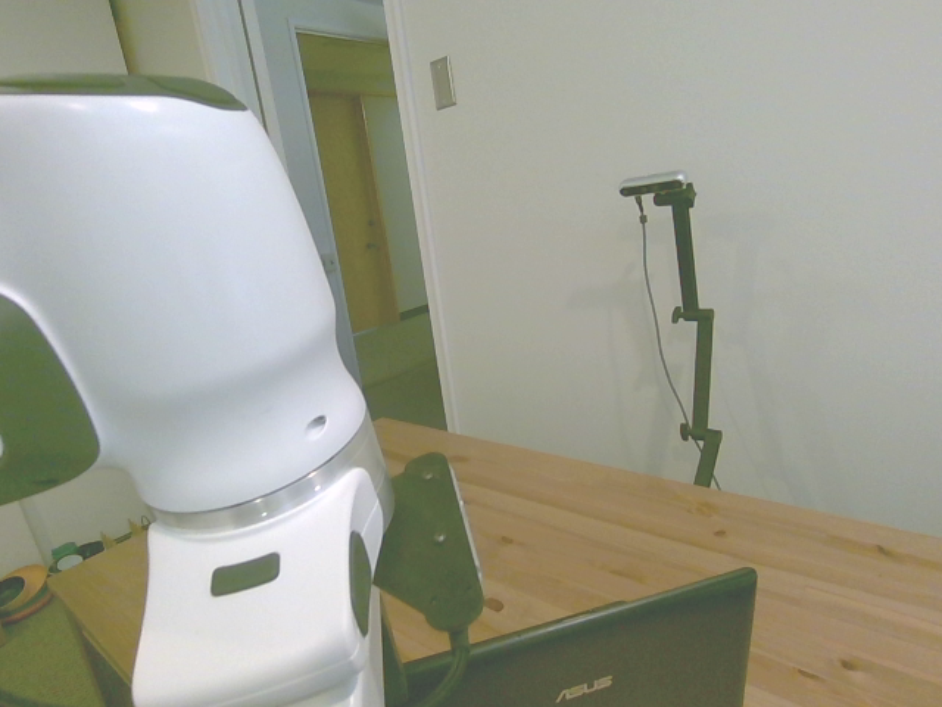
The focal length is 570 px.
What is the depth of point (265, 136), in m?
0.188
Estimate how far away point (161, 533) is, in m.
0.198
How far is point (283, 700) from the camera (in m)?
0.171
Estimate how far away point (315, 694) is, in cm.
17.2
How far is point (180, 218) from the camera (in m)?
0.160
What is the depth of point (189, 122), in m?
0.161
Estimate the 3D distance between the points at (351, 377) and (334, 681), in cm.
10.5
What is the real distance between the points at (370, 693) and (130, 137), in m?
0.215
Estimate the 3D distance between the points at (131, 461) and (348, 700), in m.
0.104
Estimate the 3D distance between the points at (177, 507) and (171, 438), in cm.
2.6
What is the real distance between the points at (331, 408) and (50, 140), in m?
0.111
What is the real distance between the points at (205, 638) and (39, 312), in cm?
10.4
